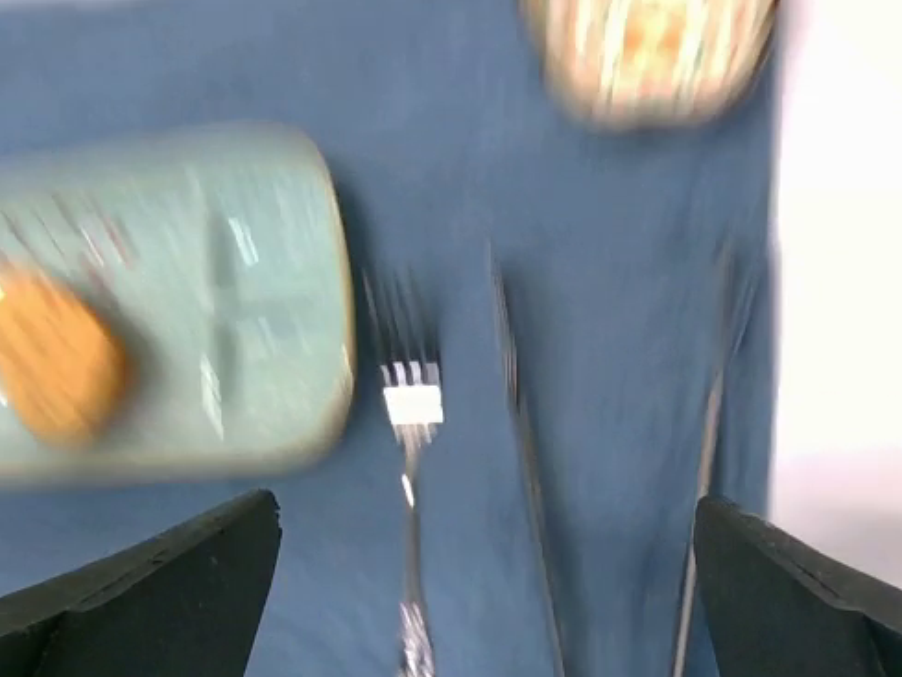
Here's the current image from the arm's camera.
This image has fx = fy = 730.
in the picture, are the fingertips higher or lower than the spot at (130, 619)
Higher
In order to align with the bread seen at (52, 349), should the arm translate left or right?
Left
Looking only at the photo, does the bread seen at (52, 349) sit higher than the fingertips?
Yes
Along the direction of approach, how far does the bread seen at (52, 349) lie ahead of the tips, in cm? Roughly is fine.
13 cm
